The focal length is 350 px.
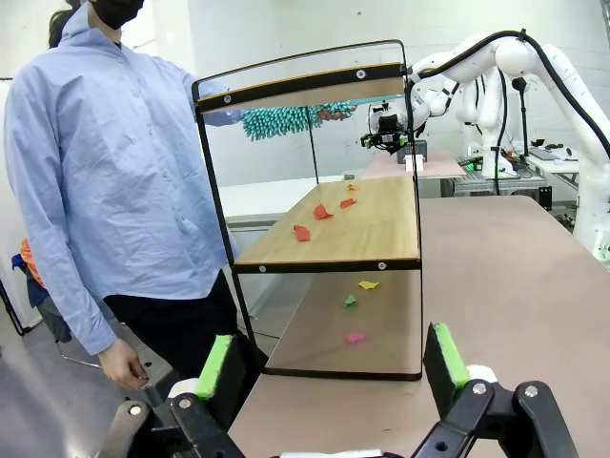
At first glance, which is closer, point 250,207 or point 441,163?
point 250,207

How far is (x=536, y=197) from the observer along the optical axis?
1.743 meters

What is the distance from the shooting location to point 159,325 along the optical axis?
615 millimetres

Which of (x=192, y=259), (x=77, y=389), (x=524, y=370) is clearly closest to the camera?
(x=524, y=370)

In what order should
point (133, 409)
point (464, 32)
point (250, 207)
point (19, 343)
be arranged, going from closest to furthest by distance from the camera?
1. point (133, 409)
2. point (250, 207)
3. point (19, 343)
4. point (464, 32)

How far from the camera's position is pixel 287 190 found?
149.9 cm

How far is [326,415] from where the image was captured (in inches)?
13.57

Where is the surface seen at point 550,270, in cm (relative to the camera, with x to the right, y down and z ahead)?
(45.6, 6.6, 52.9)

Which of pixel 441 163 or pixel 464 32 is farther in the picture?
pixel 464 32

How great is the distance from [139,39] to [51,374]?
7.617 feet

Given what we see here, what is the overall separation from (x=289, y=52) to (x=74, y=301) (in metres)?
3.481

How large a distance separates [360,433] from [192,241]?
0.482 meters

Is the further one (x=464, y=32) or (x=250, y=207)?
(x=464, y=32)

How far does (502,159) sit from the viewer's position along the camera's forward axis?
1.778 meters

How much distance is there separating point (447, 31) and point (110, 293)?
356.8cm

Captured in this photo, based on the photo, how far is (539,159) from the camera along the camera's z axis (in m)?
1.894

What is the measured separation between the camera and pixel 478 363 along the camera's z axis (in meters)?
0.373

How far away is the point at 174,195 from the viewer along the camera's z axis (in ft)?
2.048

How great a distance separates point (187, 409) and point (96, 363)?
2.351m

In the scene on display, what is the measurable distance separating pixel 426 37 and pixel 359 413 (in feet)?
11.613

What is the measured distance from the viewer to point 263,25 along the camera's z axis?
104.87 inches

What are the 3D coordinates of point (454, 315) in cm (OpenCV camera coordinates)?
(22.3, 12.1, 47.8)

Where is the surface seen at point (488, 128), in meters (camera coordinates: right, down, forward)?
(1.031, -0.602, 1.701)
